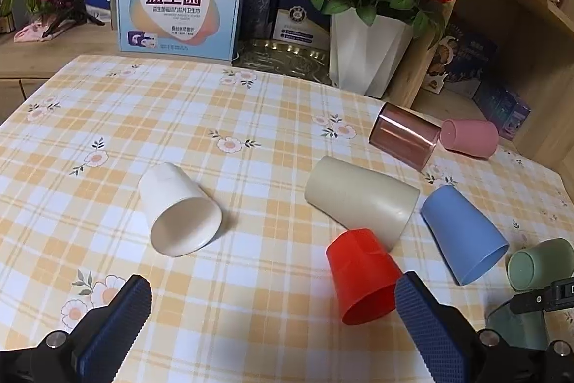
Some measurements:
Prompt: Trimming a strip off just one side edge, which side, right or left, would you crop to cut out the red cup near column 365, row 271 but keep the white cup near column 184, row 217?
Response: right

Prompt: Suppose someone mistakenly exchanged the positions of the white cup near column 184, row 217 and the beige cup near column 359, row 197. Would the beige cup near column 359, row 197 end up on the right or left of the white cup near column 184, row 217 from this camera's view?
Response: left

